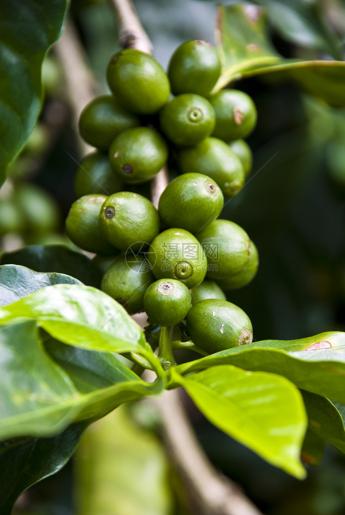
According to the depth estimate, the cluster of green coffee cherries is 5.5 inches from the camera.
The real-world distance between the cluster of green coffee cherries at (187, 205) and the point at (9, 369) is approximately 2.3 inches.
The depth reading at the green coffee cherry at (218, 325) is 5.2 inches.
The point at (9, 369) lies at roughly 4.2 inches from the camera.
